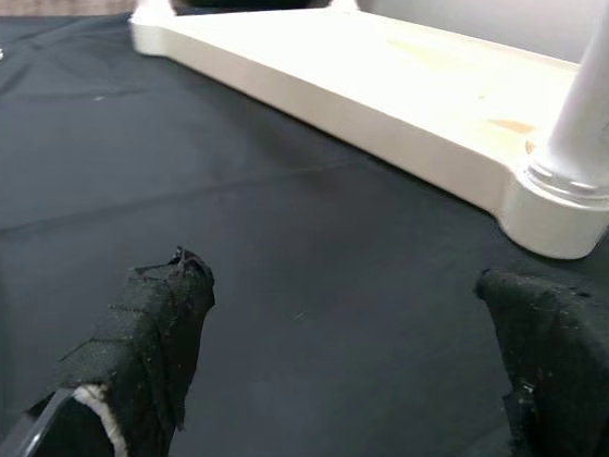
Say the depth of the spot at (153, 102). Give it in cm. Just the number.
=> 38
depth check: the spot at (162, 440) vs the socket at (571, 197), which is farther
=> socket at (571, 197)
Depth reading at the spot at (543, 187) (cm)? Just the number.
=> 23
